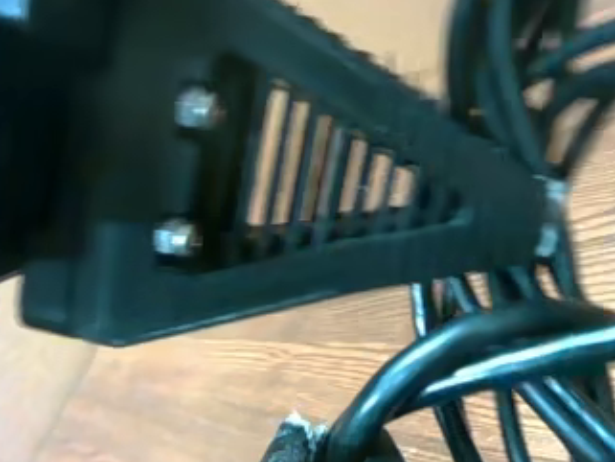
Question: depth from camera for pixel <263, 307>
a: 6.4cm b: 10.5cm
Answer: b

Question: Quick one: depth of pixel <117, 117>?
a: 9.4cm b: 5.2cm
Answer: a

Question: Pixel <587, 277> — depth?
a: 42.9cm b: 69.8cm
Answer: a

